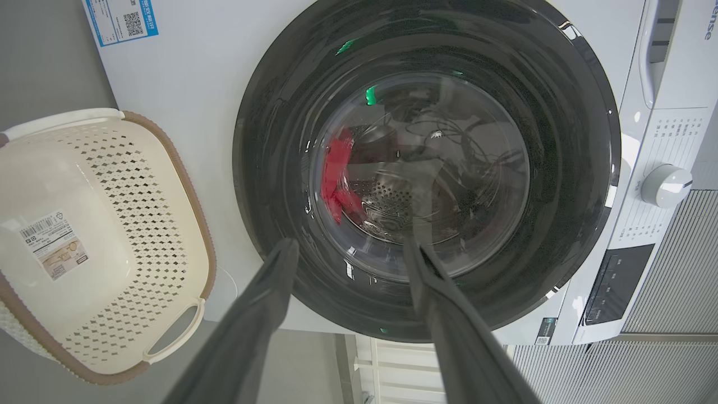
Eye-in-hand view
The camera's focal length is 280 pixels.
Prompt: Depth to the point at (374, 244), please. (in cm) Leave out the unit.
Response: 43.1

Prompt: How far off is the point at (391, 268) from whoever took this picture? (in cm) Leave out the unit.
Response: 42.2

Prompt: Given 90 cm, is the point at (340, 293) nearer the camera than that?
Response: yes

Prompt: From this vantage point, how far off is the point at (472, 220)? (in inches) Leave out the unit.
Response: 15.6

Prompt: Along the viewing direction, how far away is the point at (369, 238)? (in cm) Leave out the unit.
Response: 43.2

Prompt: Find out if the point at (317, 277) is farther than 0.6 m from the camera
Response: no

